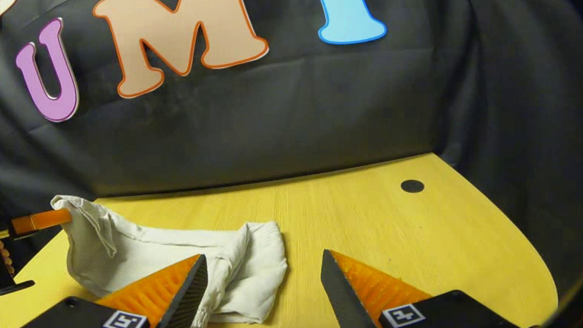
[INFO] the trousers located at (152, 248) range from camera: 41.3 cm
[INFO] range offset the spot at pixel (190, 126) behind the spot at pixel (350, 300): 42.1 cm
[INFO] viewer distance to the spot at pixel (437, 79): 51.2 cm
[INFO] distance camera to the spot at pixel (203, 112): 50.5 cm
